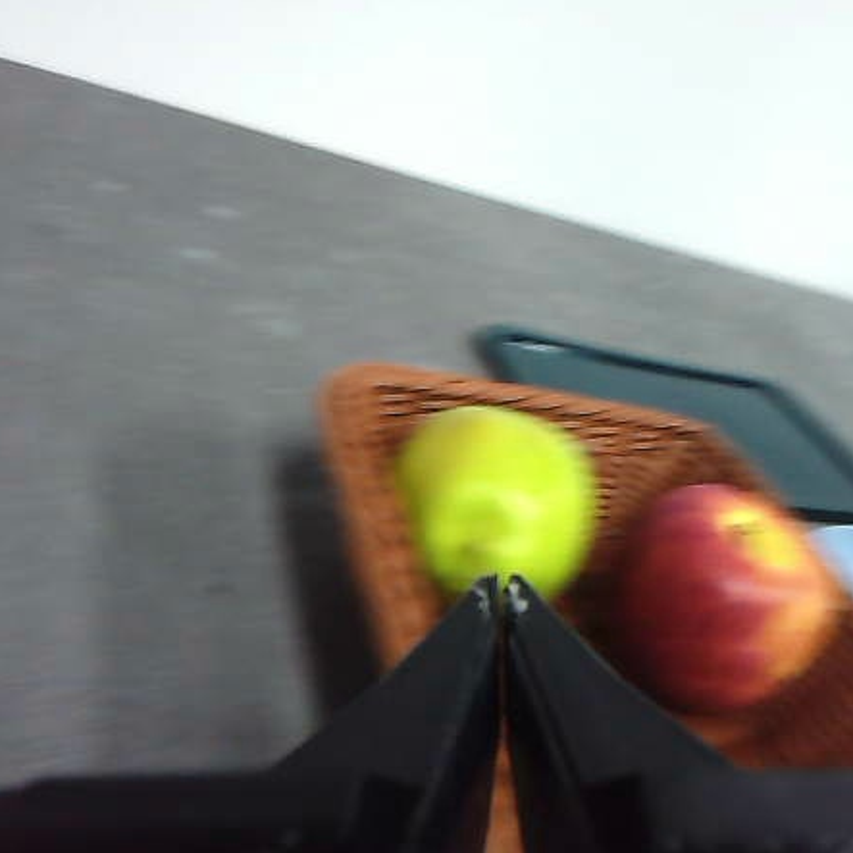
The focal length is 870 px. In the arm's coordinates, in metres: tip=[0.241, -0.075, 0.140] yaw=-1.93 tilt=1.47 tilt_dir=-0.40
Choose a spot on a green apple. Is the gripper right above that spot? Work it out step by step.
Green apple: at (499, 499)
Spot straight below the gripper: below the picture
Offset right in the picture: about 0.020 m
Offset up in the picture: about 0.120 m
Picture right, in the arm's axes = (cos(yaw), sin(yaw)) = (cos(-1.93), sin(-1.93)) = (-0.352, -0.936)
Picture up, in the arm's axes = (-sin(yaw), cos(yaw)) = (0.936, -0.352)
Move = offset right * picture right + offset up * picture up = 0.020 * (-0.352, -0.936) + 0.120 * (0.936, -0.352) = (0.105, -0.061) m
New position = tip + move = (0.241, -0.075) + (0.105, -0.061) = (0.346, -0.136) m
Length of the move = sqrt(0.105^2 + (-0.061)^2) = 0.121 m
Lined up (within 0.02 m)? 0.121 >= 0.02, so no
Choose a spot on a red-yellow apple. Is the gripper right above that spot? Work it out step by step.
Red-yellow apple: at (724, 594)
Spot straight below the gripper: below the picture
Offset right in the picture: about 0.099 m
Offset up in the picture: about 0.120 m
Picture right, in the arm's axes = (cos(yaw), sin(yaw)) = (cos(-1.93), sin(-1.93)) = (-0.352, -0.936)
Picture up, in the arm's axes = (-sin(yaw), cos(yaw)) = (0.936, -0.352)
Move = offset right * picture right + offset up * picture up = 0.099 * (-0.352, -0.936) + 0.120 * (0.936, -0.352) = (0.077, -0.135) m
New position = tip + move = (0.241, -0.075) + (0.077, -0.135) = (0.318, -0.210) m
Length of the move = sqrt(0.077^2 + (-0.135)^2) = 0.155 m
Lined up (within 0.02 m)? 0.155 >= 0.02, so no
